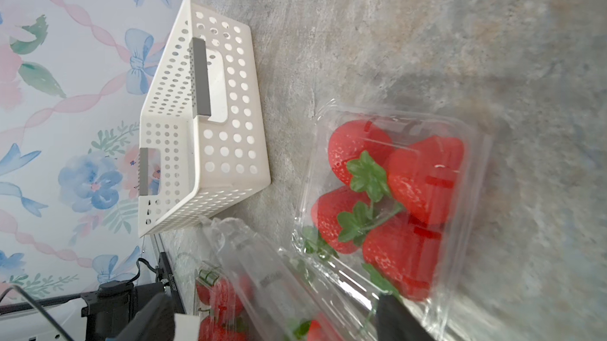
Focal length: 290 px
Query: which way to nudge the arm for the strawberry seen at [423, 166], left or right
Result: Right
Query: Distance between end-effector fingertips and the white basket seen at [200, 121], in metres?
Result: 0.200 metres
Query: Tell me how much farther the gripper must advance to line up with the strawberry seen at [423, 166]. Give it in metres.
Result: 0.057 metres
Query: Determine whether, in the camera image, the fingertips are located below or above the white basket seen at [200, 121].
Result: Below
